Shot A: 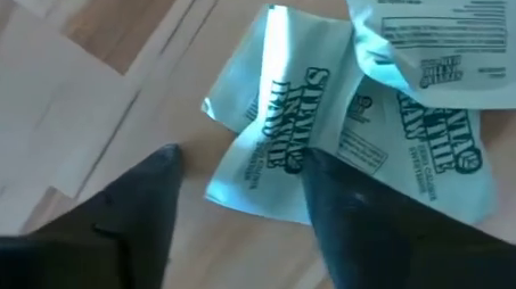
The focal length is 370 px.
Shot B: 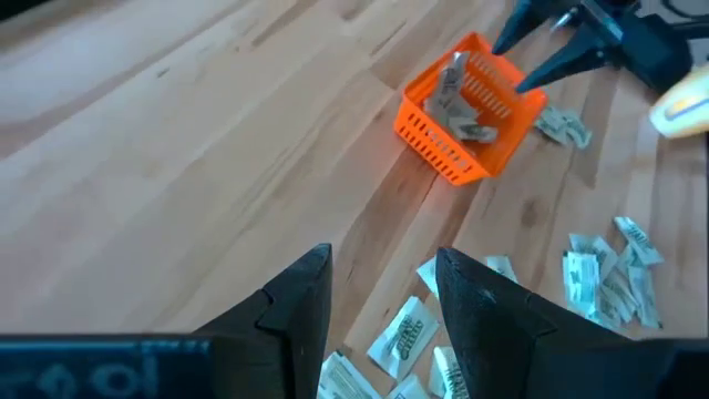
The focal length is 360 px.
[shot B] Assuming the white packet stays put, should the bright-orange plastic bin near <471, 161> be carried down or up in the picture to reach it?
down
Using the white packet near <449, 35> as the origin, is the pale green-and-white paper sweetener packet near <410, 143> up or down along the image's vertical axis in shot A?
down
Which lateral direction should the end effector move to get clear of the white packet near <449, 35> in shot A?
left
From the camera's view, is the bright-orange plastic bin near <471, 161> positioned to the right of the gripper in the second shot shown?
Yes
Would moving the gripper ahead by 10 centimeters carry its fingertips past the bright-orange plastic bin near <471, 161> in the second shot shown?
No
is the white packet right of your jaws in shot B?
Yes
